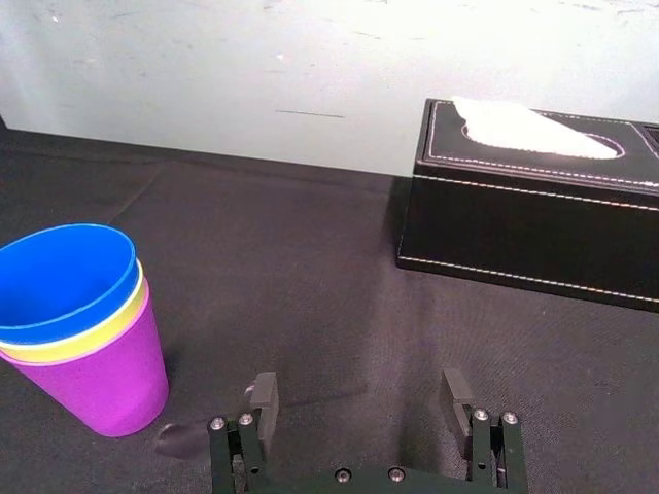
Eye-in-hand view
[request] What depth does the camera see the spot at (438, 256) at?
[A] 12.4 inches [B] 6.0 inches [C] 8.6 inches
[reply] A
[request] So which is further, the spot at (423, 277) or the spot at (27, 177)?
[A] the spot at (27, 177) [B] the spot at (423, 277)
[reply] A
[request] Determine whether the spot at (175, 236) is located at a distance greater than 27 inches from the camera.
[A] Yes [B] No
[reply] B
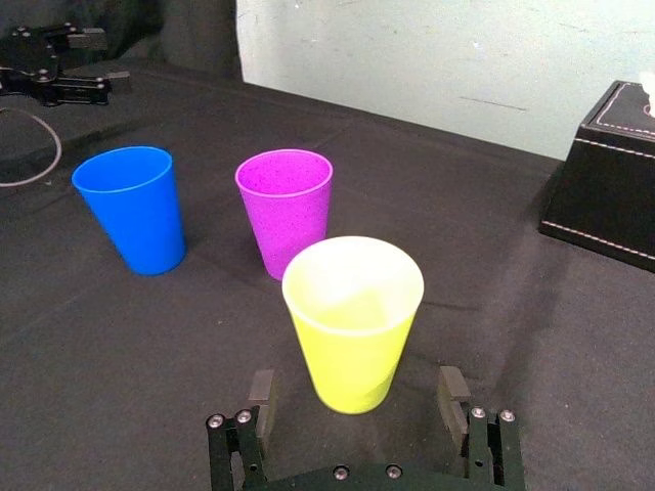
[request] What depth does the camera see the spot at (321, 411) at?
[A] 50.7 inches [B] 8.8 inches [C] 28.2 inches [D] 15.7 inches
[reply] B
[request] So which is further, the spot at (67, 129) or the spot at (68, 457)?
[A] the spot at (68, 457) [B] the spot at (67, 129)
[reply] B
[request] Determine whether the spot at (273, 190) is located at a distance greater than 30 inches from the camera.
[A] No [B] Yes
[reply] A
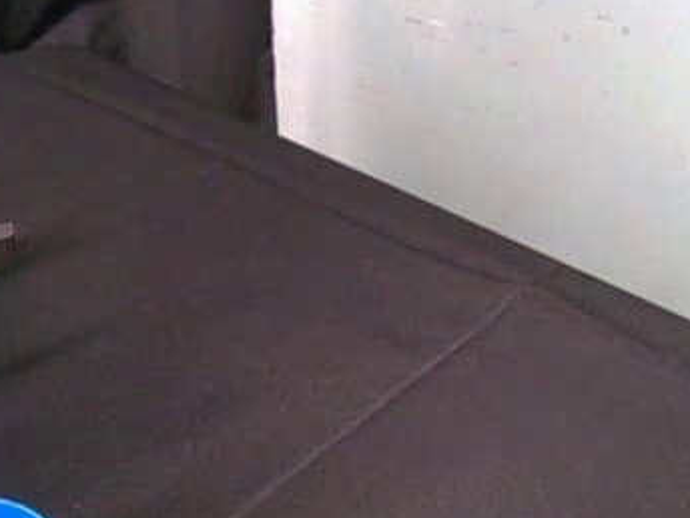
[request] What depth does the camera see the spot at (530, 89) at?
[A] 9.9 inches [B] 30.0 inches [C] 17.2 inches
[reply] B
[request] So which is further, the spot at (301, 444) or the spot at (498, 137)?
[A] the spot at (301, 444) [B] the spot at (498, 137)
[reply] B
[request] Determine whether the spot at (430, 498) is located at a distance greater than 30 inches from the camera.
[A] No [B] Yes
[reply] A
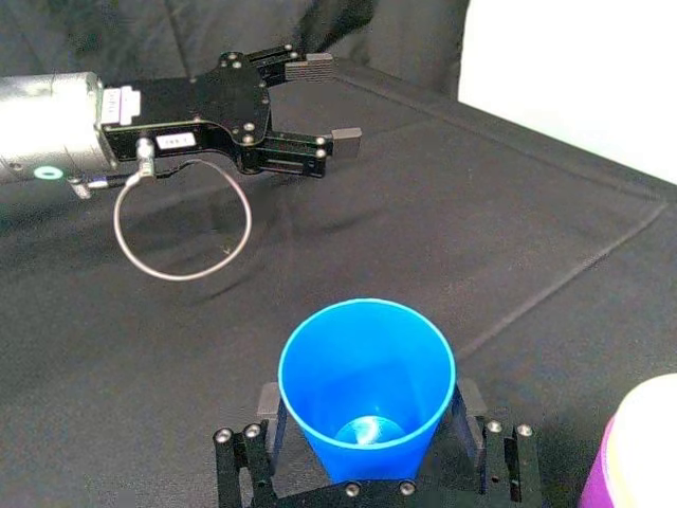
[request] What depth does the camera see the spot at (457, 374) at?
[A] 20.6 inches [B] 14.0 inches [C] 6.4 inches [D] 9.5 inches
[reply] D
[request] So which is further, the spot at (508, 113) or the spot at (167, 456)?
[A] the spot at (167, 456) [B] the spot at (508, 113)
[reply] B
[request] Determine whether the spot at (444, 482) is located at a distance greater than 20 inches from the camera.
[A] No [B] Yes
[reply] A
